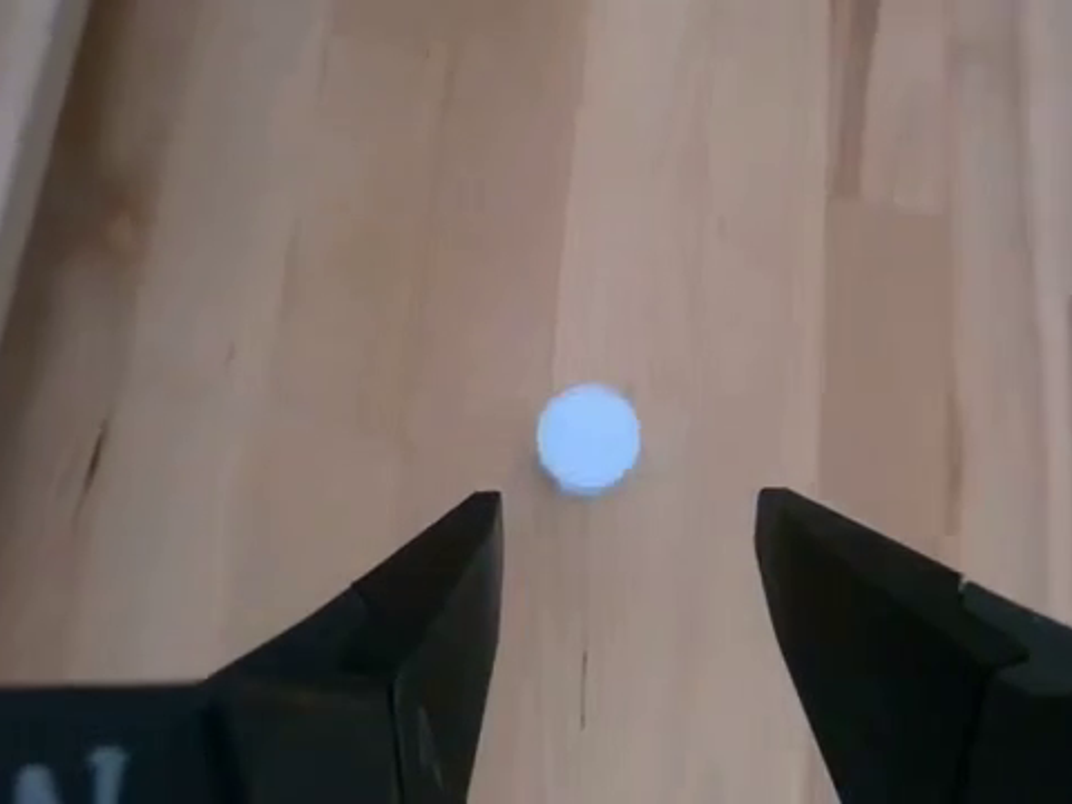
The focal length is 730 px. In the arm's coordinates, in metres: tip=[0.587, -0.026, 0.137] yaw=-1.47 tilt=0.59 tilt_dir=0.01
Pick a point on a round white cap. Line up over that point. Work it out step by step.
Round white cap: at (588, 432)
Spot straight below the gripper: (570, 549)
Offset right in the image ≈ 0.001 m
Offset up in the image ≈ 0.027 m
Image right, in the arm's axes = (cos(yaw), sin(yaw)) = (cos(-1.47), sin(-1.47)) = (0.101, -0.995)
Image up, in the arm's axes = (-sin(yaw), cos(yaw)) = (0.995, 0.101)
Move = offset right × image right + offset up × image up = 0.001 × (0.101, -0.995) + 0.027 × (0.995, 0.101) = (0.027, 0.002) m
Goal = tip + move = (0.587, -0.026) + (0.027, 0.002) = (0.614, -0.024) m
Length of the move = √(0.027² + 0.002²) = 0.027 m
Lined up already (within 0.02 m)? 0.027 ≥ 0.02, so no
